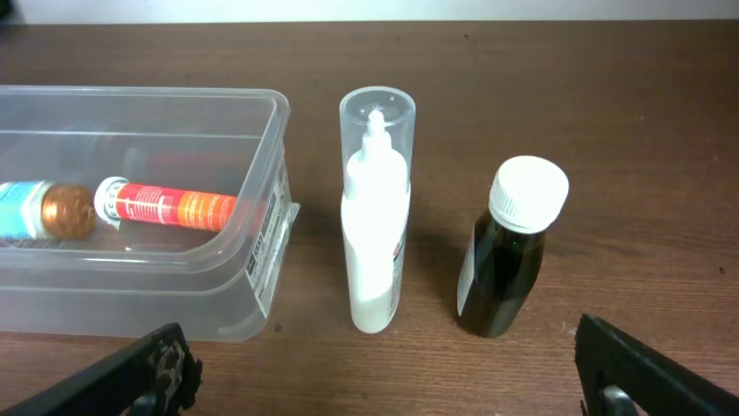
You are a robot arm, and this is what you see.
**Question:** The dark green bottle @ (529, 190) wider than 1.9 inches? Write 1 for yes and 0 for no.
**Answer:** 0

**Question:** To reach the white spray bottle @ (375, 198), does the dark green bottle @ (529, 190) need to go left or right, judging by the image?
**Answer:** left

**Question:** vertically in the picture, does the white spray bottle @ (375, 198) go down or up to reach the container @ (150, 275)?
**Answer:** down

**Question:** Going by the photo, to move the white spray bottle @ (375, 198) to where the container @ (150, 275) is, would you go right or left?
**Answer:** left

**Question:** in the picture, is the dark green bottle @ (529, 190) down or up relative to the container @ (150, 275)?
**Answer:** up

